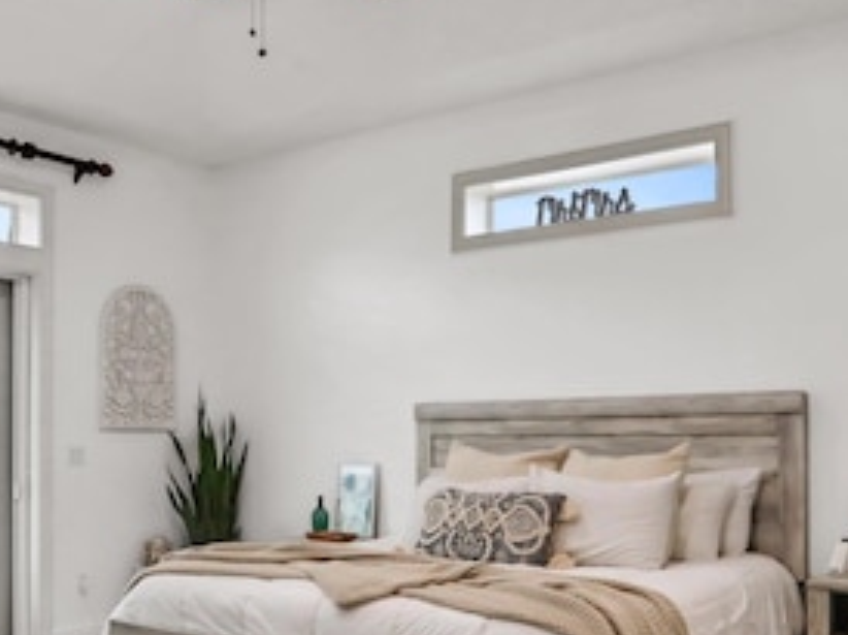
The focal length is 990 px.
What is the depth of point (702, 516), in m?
3.936
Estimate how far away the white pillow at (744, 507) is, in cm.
402.3
